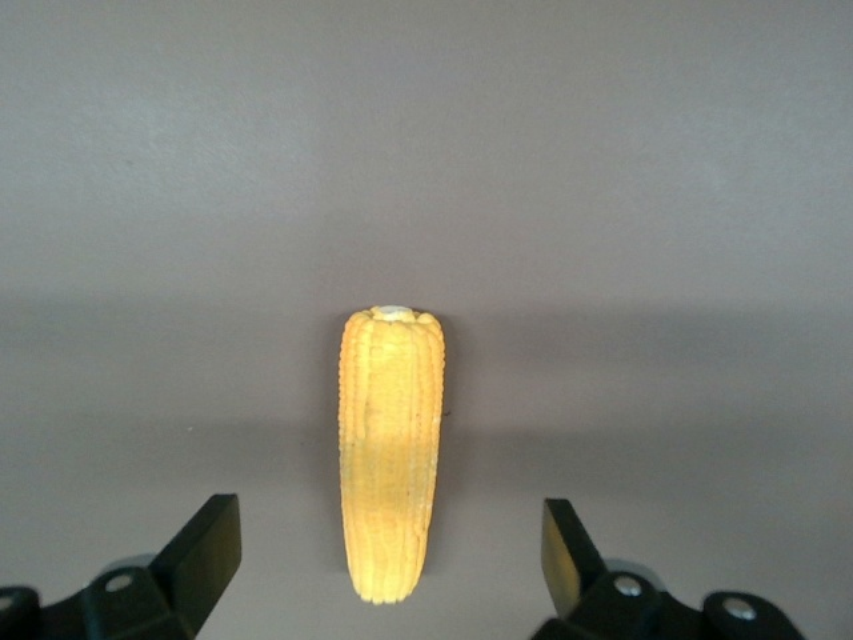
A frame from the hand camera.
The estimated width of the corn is 0.05 metres.
